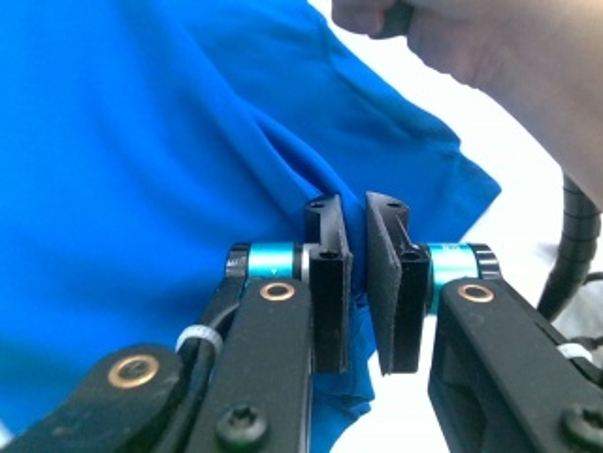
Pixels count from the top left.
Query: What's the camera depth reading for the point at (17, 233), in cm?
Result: 13.4
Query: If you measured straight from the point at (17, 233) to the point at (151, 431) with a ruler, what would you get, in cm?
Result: 11.3
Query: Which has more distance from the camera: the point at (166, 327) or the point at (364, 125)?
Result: point at (364, 125)
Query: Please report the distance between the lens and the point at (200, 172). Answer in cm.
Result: 16.9
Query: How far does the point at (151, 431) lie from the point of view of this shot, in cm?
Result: 5.1
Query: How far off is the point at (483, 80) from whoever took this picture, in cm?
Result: 14.8
